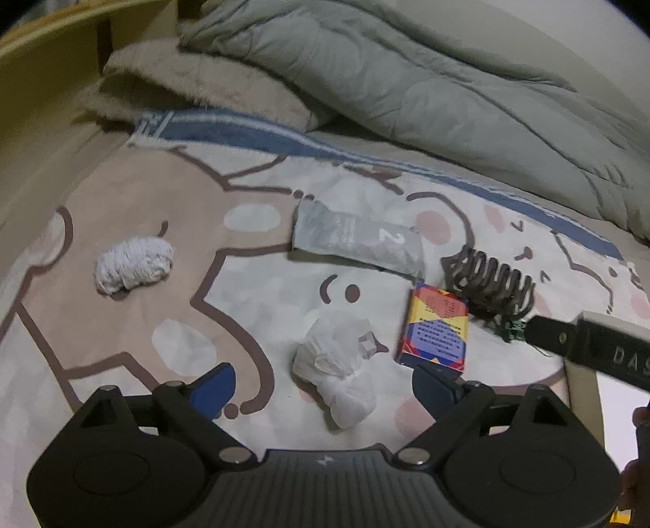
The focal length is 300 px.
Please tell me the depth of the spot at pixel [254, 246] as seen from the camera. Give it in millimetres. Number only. 308
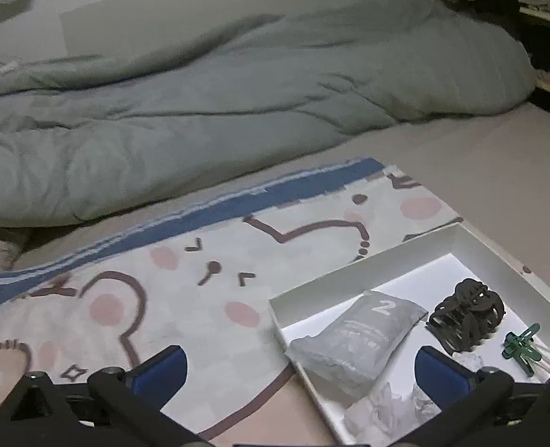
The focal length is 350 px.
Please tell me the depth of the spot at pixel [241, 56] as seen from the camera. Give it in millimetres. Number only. 801
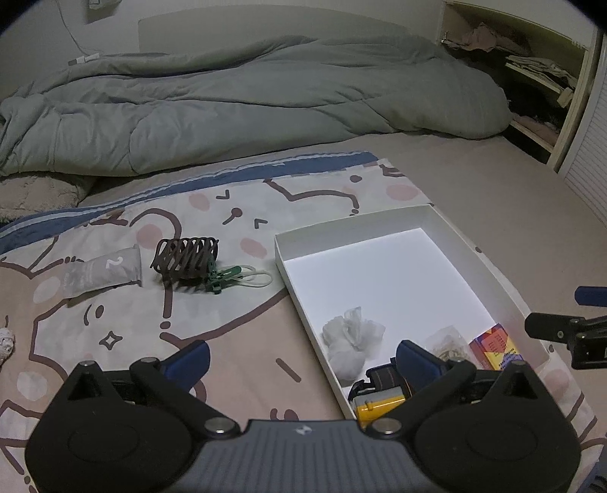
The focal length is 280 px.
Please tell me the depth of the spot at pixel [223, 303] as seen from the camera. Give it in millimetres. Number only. 347
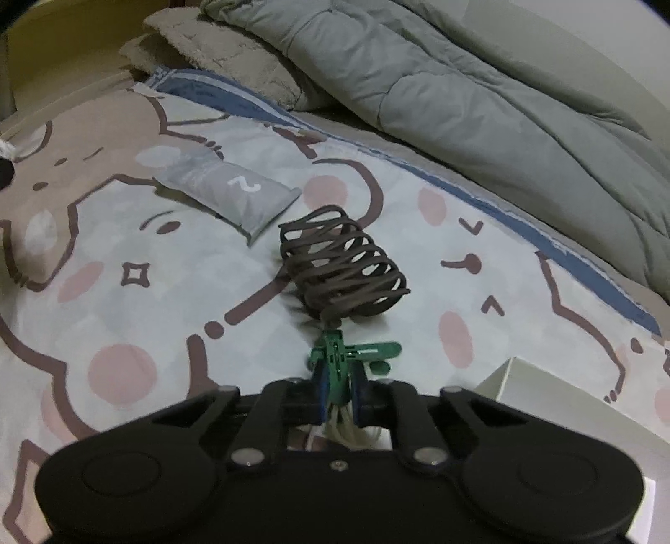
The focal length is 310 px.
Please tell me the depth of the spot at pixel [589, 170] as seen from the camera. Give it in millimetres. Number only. 355
